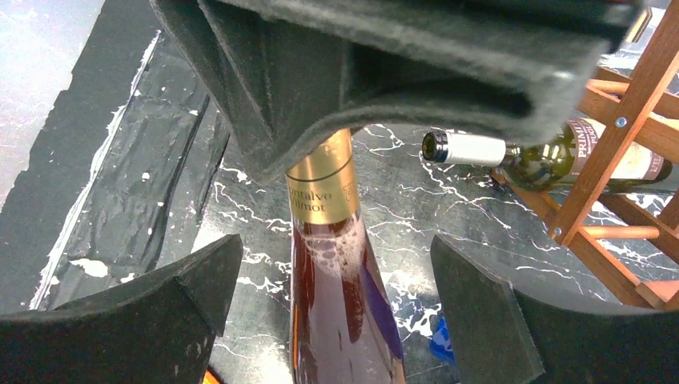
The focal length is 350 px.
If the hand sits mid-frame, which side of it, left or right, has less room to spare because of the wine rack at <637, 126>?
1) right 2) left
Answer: 1)
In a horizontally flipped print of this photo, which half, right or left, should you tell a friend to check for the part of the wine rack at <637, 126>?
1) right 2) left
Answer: 2)
